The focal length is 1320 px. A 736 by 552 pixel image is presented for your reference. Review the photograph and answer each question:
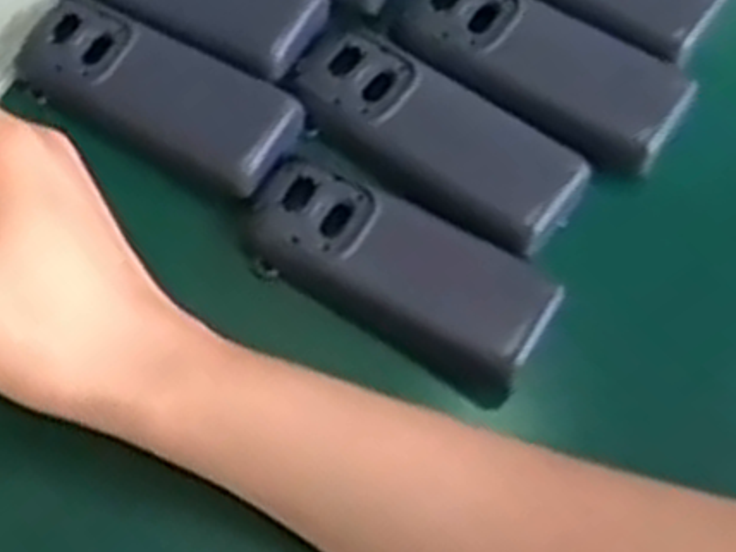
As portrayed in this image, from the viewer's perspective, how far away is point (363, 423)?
38.0 cm

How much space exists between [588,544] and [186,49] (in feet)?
0.725

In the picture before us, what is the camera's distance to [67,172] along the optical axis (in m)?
0.395

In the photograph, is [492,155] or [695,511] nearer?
[695,511]

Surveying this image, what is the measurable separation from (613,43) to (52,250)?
0.218 meters

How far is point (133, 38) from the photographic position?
46.6cm

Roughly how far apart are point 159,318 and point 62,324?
0.106ft

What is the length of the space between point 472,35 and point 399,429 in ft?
0.535

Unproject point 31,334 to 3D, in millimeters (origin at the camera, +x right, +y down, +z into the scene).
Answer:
(-95, 17, 364)

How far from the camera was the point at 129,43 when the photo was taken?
0.464m

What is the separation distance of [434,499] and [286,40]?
0.595ft

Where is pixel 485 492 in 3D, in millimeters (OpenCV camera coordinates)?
(31, 59, 371)

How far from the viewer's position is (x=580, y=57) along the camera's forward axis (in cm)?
47.7

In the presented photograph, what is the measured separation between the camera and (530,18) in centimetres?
47.8

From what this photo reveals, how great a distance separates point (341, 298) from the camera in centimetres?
44.4

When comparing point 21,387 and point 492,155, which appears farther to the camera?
point 492,155

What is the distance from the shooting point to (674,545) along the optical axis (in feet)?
1.186

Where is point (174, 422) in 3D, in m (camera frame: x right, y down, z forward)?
(-0.056, 0.042, 0.379)

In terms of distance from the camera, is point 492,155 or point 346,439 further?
point 492,155

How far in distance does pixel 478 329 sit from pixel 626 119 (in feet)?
0.314

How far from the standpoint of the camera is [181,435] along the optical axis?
38.3 centimetres
